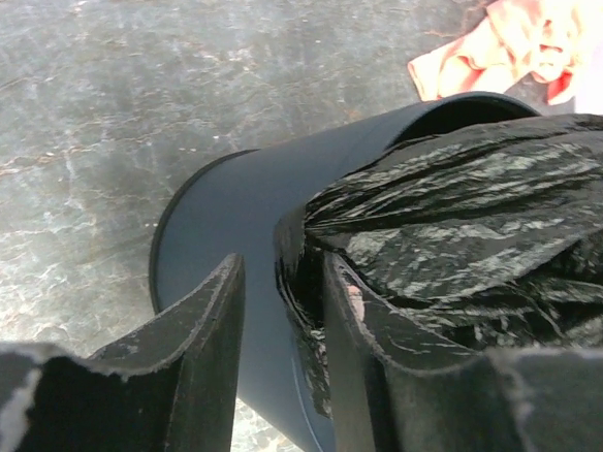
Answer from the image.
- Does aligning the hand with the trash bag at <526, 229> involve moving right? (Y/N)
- Y
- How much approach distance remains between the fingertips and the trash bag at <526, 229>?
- About 0.019 metres.
